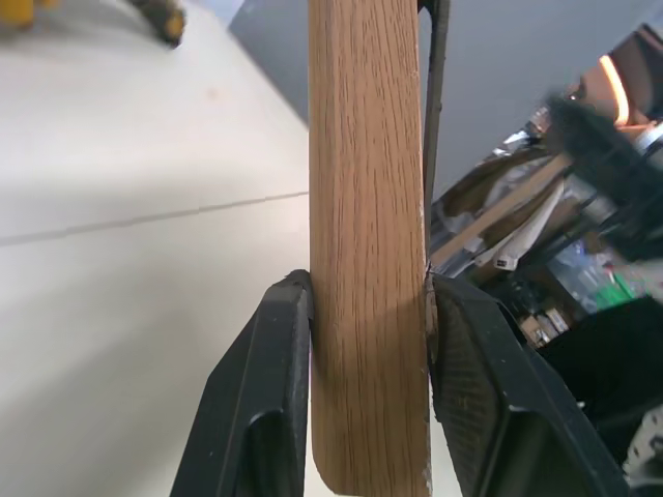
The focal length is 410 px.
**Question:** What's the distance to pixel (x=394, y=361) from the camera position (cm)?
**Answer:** 8.9 cm

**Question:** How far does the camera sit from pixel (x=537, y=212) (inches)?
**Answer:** 46.1 in

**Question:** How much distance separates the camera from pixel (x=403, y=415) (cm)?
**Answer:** 8.9 cm

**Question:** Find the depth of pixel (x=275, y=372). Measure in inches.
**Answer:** 2.5 in

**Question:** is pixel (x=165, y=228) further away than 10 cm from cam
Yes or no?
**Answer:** Yes

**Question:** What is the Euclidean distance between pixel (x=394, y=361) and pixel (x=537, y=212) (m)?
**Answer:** 1.237 m

